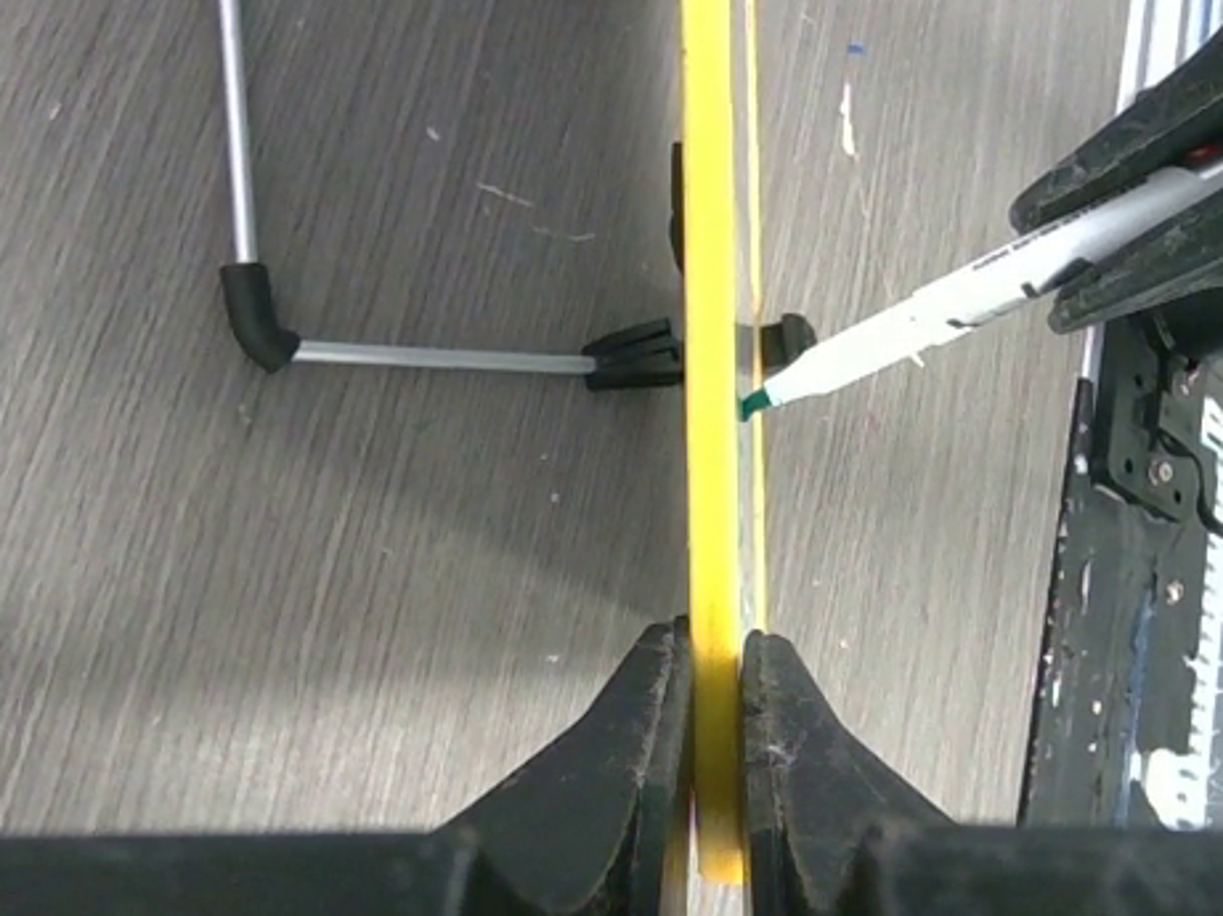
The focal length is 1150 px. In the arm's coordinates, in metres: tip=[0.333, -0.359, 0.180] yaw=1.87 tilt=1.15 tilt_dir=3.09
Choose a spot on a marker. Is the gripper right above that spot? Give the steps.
Marker: pixel (1022, 269)
Where the gripper would land: (310, 673)
Offset right in the image ≈ 0.055 m
Offset up in the image ≈ 0.062 m
Image right, in the arm's axes = (cos(yaw), sin(yaw)) = (cos(1.87), sin(1.87)) = (-0.295, 0.956)
Image up, in the arm's axes = (-sin(yaw), cos(yaw)) = (-0.956, -0.295)
Move = offset right × image right + offset up × image up = 0.055 × (-0.295, 0.956) + 0.062 × (-0.956, -0.295) = (-0.075, 0.034) m
Target = tip + move = (0.333, -0.359) + (-0.075, 0.034) = (0.258, -0.325) m
Length of the move = √((-0.075)² + 0.034²) = 0.082 m
Lined up (within 0.02 m)? 0.082 ≥ 0.02, so no
